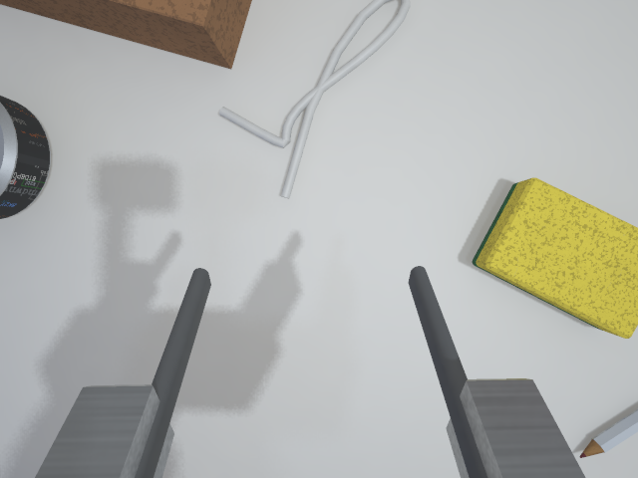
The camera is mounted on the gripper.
distance from camera to the sponge at x=565, y=255?
A: 213 mm B: 329 mm
A
distance from camera to pixel x=545, y=135?
A: 127 mm B: 238 mm C: 444 mm D: 829 mm
B
distance from camera to pixel x=289, y=467?
A: 116 mm B: 535 mm C: 249 mm
C
distance from camera to pixel x=141, y=50?
A: 127 mm B: 63 mm C: 32 mm D: 255 mm
D
distance from camera to pixel x=250, y=328?
A: 765 mm B: 363 mm C: 250 mm D: 527 mm
C
